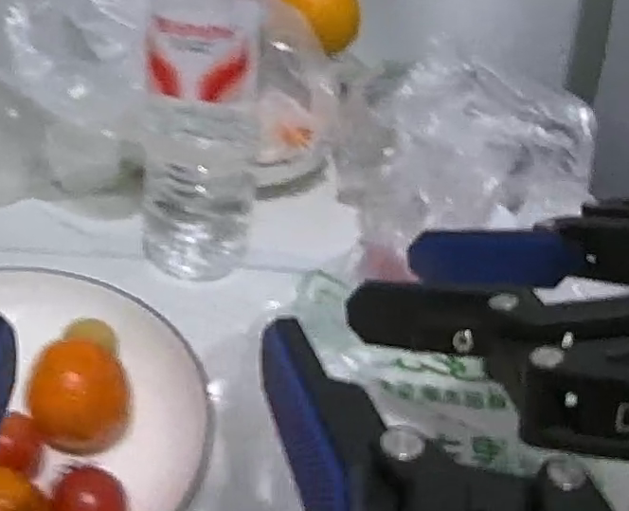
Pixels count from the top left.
(1) Give me the direct distance from the spot at pixel column 70, row 414 to the spot at pixel column 245, row 64.
A) 0.181 m
B) 0.063 m
C) 0.090 m
D) 0.128 m
Solution: A)
(2) What's nearer the camera in this picture, the spot at pixel column 245, row 64 or the spot at pixel column 153, row 212?
A) the spot at pixel column 245, row 64
B) the spot at pixel column 153, row 212
Solution: A)
(3) Is the spot at pixel column 230, row 417 nearer to the point the photo was taken from than the spot at pixel column 526, row 410?
A) Yes
B) No
Solution: B)
